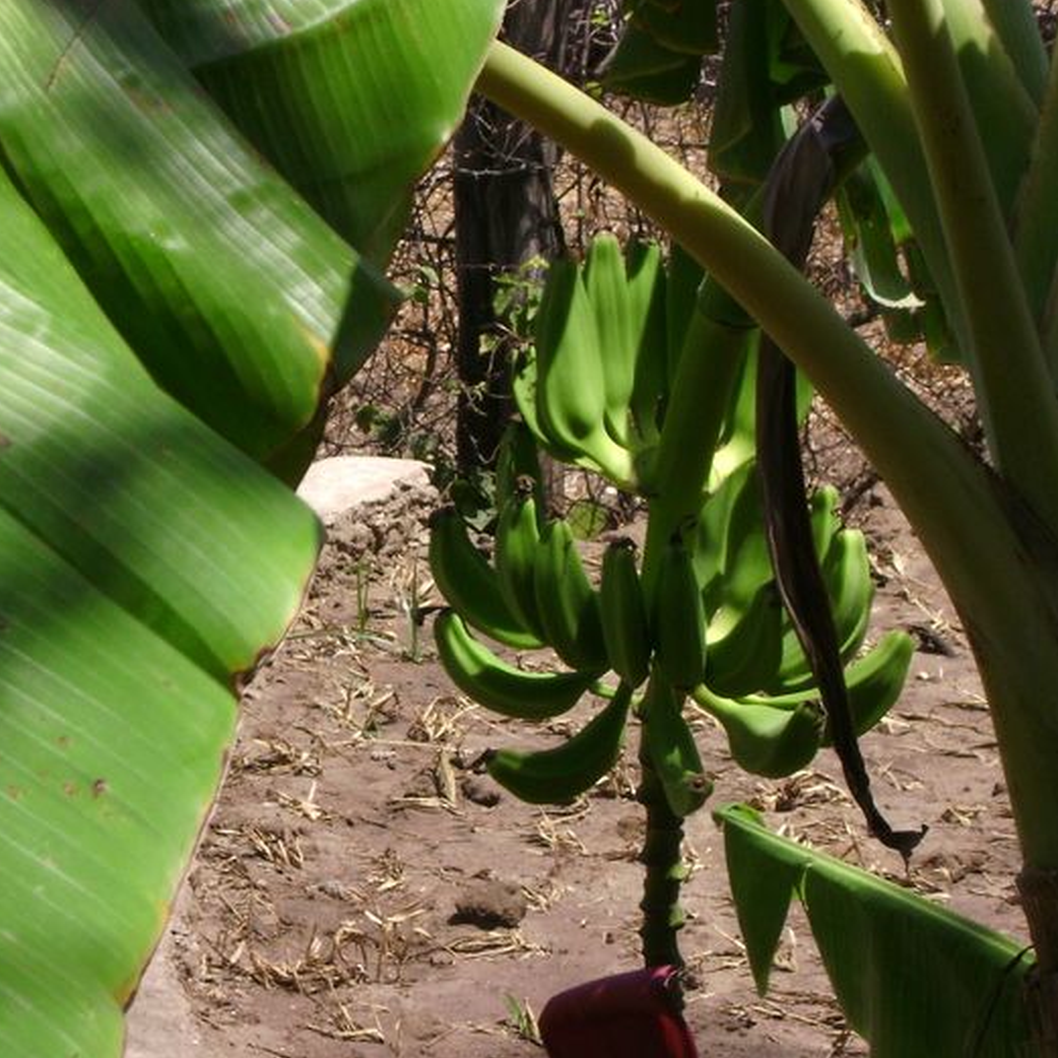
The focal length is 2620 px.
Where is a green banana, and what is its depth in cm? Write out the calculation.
Pixel: (573, 380)
Endpoints: (551, 267), (624, 490)
Span in the image = sqrt((624 - 551)^2 + (490 - 267)^2) = 235 px
Actual span: about 20.0 cm
Depth = focal length * actual span / span in the image = 2620 * 20.0 / 235 = 223.0 cm
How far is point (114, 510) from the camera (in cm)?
138.1
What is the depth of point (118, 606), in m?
1.37
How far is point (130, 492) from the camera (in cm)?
138.6
